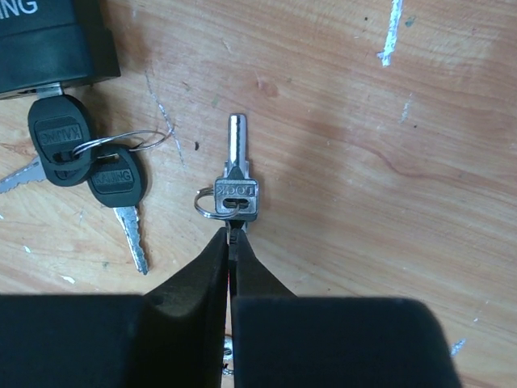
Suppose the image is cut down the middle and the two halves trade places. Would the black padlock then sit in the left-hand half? No.
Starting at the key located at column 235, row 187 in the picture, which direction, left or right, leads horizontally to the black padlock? Left.
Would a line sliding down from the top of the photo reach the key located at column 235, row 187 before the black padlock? No.
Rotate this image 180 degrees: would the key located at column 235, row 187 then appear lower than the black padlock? No.
